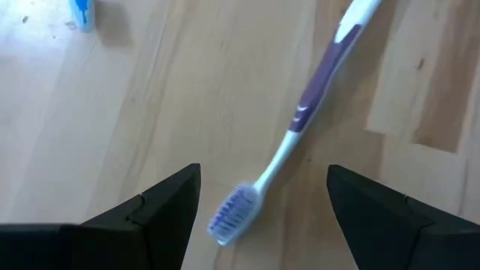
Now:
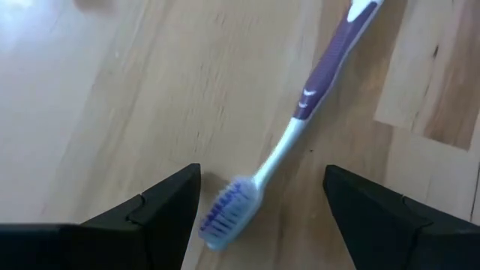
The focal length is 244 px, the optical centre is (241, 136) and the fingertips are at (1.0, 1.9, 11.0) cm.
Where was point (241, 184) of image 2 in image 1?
[244, 189]
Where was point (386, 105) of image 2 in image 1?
[376, 116]
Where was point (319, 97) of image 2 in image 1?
[310, 112]
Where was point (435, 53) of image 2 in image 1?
[420, 65]
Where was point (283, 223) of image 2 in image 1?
[286, 224]
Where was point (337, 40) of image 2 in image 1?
[326, 60]
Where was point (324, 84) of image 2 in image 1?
[315, 100]
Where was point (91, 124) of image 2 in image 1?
[121, 143]
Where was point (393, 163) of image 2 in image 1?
[385, 168]
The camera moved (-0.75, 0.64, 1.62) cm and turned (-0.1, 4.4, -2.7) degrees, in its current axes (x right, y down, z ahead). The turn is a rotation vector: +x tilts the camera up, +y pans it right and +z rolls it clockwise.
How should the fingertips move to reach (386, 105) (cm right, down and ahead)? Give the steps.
Match in image 1: (376, 116)
Lens distortion: small
Corrected for the turn = (376, 116) rotated by (0.1, -4.4, 2.7) degrees = (353, 122)
Parallax in x = 353 - 386 = -33 px
Pixels from centre = 353 - 241 = 112 px
Depth = (focal length * move right - pixels from centre * move ahead) / parallax = (244 * (-0.75) - 112 * 1.62) / (-33) = (-183 - 181.44) / (-33) = -364.44 / (-33) = 11.0 cm
Right of the camera = (x - centre x) * depth / focal length = (386 - 241) * 11.0 / 244 = 6.5 cm
Down from the camera = (y - centre y) * depth / focal length = (105 - 136) * 11.0 / 244 = -1.4 cm
Offset = (right, down, depth) - fingertips = (6.5, -1.4, 11.0) - (1.0, 1.9, 11.0) = (5.5, -3.3, 0.0) cm
Between the fingers? no
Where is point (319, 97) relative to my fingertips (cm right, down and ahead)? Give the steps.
Match in image 1: (310, 112)
Lens distortion: small
Corrected for the turn = (310, 112) rotated by (0.1, -4.4, 2.7) degrees = (291, 115)
Parallax in x = 291 - 319 = -28 px
Pixels from centre = 291 - 241 = 50 px
Depth = (focal length * move right - pixels from centre * move ahead) / parallax = (244 * (-0.75) - 50 * 1.62) / (-28) = (-183 - 81) / (-28) = -264 / (-28) = 9.4 cm
Right of the camera = (x - centre x) * depth / focal length = (319 - 241) * 9.4 / 244 = 3.0 cm
Down from the camera = (y - centre y) * depth / focal length = (97 - 136) * 9.4 / 244 = -1.5 cm
Offset = (right, down, depth) - fingertips = (3.0, -1.5, 9.4) - (1.0, 1.9, 11.0) = (2.0, -3.4, -1.6) cm
Between the fingers? no
